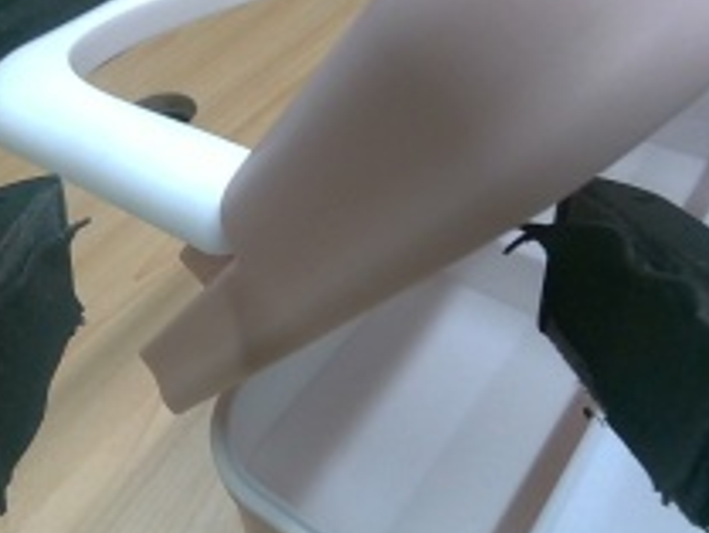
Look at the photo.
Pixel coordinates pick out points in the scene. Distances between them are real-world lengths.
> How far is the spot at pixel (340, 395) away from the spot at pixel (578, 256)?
12 centimeters
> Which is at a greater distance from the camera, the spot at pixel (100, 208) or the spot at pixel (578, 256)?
The spot at pixel (100, 208)
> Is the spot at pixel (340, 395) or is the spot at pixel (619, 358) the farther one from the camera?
The spot at pixel (340, 395)
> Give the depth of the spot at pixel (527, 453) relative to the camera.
20 centimeters
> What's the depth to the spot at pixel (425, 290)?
24 centimeters
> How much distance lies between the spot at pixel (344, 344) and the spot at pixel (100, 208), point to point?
26 centimeters
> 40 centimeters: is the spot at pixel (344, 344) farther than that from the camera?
No
